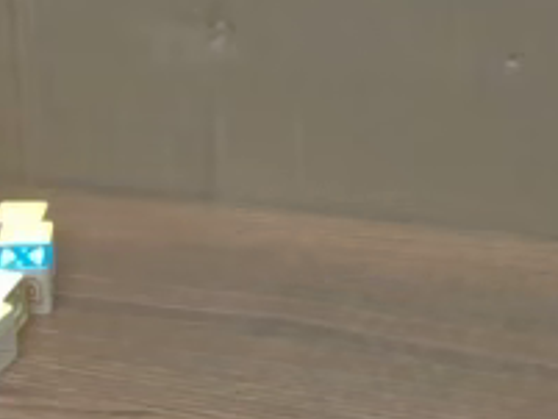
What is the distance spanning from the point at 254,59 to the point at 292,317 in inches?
7.65

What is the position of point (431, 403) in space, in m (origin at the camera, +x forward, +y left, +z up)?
(0.437, -0.073, -0.094)

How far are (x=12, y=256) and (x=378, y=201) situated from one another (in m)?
0.260

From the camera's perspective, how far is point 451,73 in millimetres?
592

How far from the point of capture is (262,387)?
44.2 centimetres

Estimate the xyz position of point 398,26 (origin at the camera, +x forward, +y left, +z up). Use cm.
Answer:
(58.7, -7.5, 11.7)

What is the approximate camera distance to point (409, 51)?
23.29 inches

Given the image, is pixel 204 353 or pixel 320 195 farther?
pixel 320 195

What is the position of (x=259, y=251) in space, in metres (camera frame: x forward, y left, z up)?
(0.582, 0.013, -0.027)

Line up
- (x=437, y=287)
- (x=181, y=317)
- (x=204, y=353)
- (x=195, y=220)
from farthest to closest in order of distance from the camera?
1. (x=195, y=220)
2. (x=437, y=287)
3. (x=181, y=317)
4. (x=204, y=353)

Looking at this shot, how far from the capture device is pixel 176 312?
1.656 ft

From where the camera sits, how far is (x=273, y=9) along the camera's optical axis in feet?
1.960

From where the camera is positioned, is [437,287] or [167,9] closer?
[437,287]

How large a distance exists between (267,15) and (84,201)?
0.188 m

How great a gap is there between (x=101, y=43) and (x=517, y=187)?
302mm

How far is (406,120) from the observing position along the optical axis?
0.609 metres

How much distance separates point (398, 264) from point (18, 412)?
0.857 ft

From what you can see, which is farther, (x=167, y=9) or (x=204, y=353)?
(x=167, y=9)

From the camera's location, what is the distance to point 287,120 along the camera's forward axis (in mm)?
624

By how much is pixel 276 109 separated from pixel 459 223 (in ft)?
0.487

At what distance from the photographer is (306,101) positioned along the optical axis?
616mm

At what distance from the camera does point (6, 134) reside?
671mm

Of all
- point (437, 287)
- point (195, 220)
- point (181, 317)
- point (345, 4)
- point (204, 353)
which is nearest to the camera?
point (204, 353)
